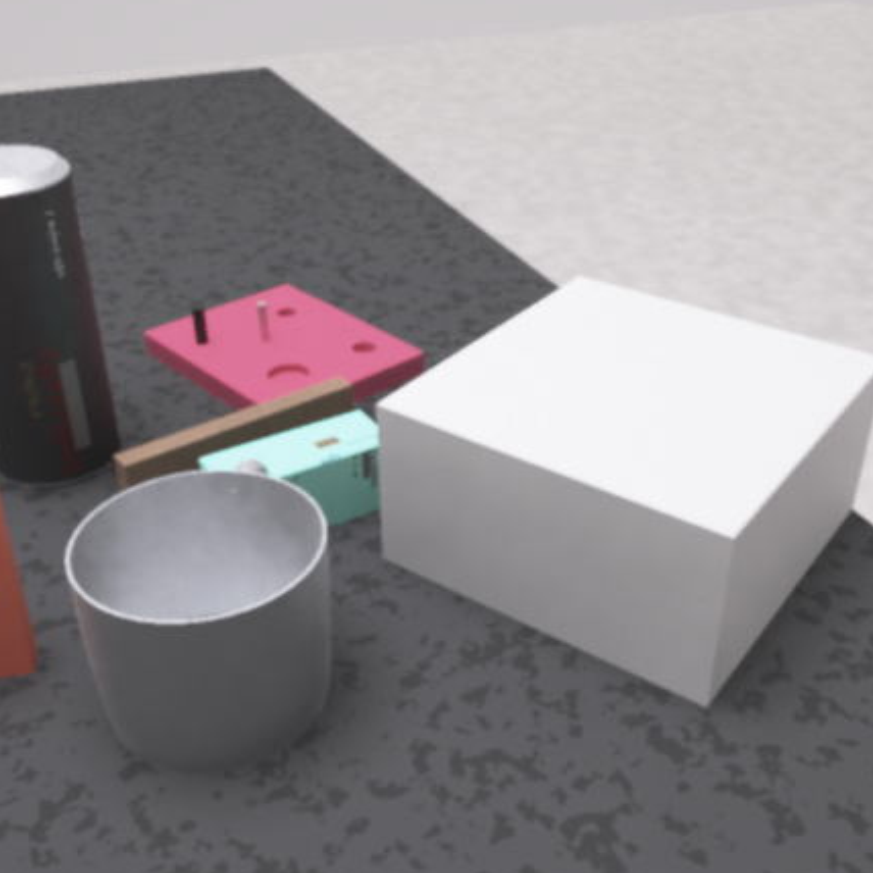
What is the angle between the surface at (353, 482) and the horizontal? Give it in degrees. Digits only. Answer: 90
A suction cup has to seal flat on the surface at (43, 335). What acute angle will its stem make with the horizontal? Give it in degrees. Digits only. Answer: 0
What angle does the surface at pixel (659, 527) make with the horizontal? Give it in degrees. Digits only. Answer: 90
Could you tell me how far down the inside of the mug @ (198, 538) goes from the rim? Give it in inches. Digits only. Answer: 2.3
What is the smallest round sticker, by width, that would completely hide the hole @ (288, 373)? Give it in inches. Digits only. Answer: 0.8
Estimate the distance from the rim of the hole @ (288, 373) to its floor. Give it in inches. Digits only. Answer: 0.2
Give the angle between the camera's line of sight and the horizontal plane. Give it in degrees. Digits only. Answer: 31
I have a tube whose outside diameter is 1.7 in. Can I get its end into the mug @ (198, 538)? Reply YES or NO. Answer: YES.
